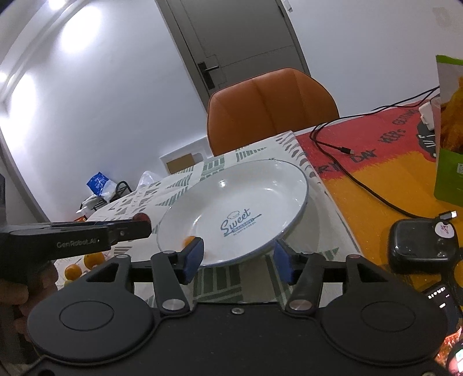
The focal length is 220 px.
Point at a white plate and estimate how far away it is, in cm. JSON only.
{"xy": [245, 205], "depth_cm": 30.8}
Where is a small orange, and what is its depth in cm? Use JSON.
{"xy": [92, 260], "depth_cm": 30.1}
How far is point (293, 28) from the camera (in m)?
1.272
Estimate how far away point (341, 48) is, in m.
0.844
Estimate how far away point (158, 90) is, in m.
1.511
